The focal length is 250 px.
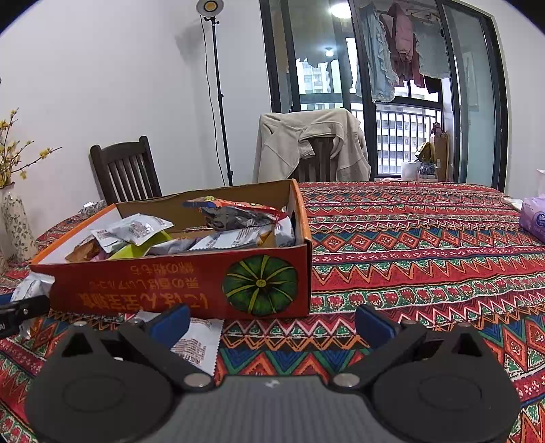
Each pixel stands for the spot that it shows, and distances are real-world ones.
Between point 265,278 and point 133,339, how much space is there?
0.125 meters

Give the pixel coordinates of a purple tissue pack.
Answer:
[533,222]

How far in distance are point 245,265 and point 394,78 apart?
2.675 metres

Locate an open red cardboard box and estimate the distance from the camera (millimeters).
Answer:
(170,283), 193 millimeters

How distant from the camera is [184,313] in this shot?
120 mm

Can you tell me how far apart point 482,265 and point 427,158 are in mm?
3842

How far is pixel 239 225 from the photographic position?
0.852 feet

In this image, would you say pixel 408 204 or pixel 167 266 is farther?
pixel 408 204

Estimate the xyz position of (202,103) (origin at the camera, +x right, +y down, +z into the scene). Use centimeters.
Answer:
(-53.6, -109.2, 166.1)

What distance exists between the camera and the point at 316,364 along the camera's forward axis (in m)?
0.164

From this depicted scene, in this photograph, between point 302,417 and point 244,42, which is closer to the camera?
point 302,417

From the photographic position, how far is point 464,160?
1.746m

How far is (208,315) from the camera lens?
8.27 inches

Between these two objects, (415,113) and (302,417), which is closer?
(302,417)

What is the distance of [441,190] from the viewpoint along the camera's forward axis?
0.528 meters

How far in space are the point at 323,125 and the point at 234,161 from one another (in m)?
0.860

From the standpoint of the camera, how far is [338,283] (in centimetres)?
24.8

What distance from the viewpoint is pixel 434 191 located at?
523 millimetres

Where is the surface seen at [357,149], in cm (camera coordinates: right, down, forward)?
(37.0, -42.5, 101.8)
